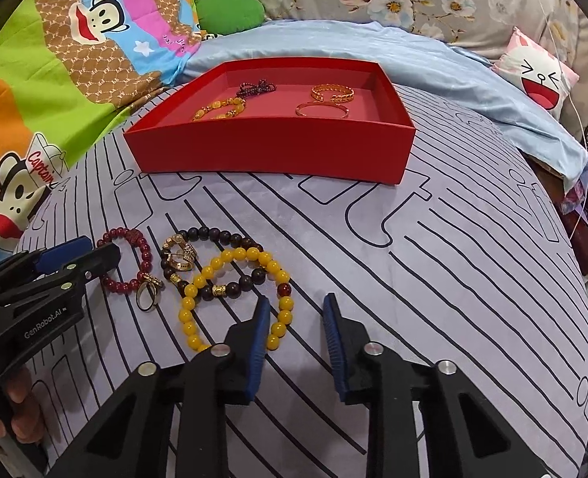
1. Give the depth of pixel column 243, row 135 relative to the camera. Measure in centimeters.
about 15.8 cm
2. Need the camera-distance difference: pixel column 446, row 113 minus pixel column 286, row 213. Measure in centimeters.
about 10.8 cm
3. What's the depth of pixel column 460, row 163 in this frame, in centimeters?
about 19.3 cm
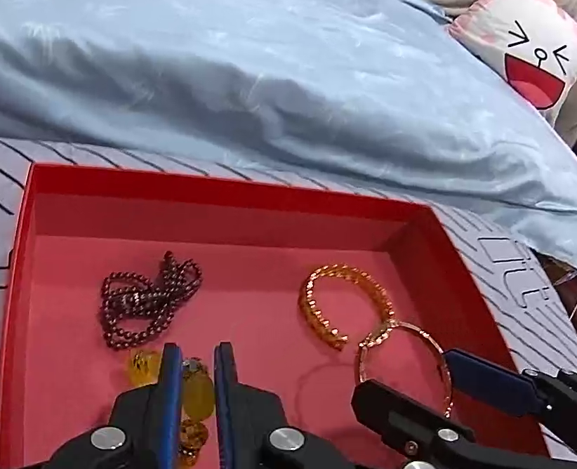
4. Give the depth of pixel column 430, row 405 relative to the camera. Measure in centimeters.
about 22.5 cm
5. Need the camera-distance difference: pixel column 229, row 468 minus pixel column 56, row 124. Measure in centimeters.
about -23.1 cm
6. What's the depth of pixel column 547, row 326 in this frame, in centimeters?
about 33.7 cm
